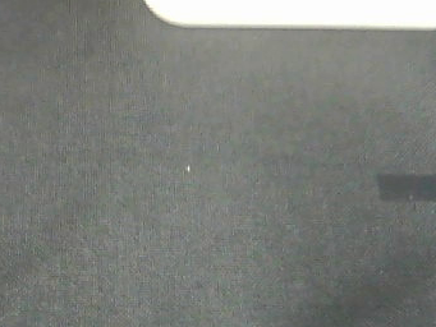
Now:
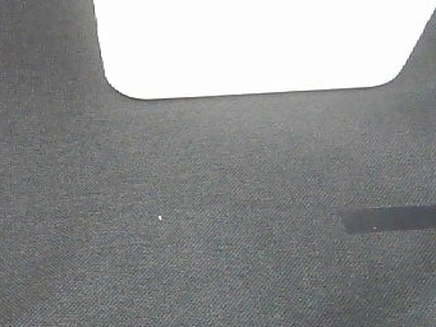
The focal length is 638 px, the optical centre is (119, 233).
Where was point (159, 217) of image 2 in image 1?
[187, 167]
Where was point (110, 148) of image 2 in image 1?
[143, 82]
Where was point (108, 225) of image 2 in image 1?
[134, 172]
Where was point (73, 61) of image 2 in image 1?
out of view
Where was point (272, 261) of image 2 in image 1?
[301, 226]
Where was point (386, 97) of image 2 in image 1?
out of view
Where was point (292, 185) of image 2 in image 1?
[332, 141]
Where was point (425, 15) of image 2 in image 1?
out of view
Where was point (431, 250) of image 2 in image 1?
out of view
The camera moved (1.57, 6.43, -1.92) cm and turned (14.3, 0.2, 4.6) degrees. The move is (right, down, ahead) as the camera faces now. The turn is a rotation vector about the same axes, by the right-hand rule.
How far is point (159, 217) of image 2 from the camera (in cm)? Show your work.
In image 1: (187, 167)
Lens distortion: small
Without the rotation = (187, 167) rotated by (-14.3, -0.2, -4.6) degrees = (186, 322)
Parallax in y = 322 - 217 = 105 px
Pixels from centre = 322 - 233 = 89 px
Depth = (focal length * move down - pixels from centre * move ahead) / parallax = (638 * 6.43 - 89 * (-1.92)) / 105 = (4102.34 - (-170.88)) / 105 = 4273.22 / 105 = 40.7 cm
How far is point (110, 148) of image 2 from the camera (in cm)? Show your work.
In image 1: (143, 82)
Lens distortion: small
Without the rotation = (143, 82) rotated by (-14.3, -0.2, -4.6) degrees = (135, 243)
Parallax in y = 243 - 148 = 95 px
Pixels from centre = 243 - 233 = 10 px
Depth = (focal length * move down - pixels from centre * move ahead) / parallax = (638 * 6.43 - 10 * (-1.92)) / 95 = (4102.34 - (-19.2)) / 95 = 4121.54 / 95 = 43.4 cm
